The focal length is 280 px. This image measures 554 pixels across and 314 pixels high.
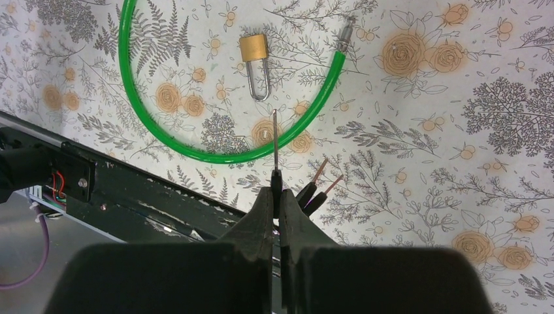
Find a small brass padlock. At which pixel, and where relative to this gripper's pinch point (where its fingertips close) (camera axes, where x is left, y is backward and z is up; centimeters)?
(253, 49), offset (2.8, -16.7, 14.2)

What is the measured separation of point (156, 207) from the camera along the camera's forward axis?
421 millimetres

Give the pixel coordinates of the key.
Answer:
(274, 144)

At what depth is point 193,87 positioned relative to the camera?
1.190 ft

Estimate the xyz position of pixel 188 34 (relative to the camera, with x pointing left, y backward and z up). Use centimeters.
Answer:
(11.4, -35.0, 15.7)

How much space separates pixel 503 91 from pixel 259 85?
250mm

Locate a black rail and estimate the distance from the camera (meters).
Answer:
(130, 203), 0.432 meters

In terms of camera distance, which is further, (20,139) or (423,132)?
(20,139)

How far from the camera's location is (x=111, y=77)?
39.7cm

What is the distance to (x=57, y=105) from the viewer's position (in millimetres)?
438

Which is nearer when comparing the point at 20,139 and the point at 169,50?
the point at 169,50

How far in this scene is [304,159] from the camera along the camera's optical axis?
0.339 m

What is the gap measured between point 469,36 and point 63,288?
340 mm

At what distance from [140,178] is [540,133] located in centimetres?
48.1

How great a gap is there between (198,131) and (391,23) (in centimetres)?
25.9

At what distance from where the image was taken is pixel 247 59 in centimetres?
32.2

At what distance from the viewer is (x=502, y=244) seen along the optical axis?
0.295 metres

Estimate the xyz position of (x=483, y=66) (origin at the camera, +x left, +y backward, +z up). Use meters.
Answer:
(-0.196, -0.269, 0.090)

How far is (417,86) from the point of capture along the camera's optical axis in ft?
0.947

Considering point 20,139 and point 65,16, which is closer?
point 65,16
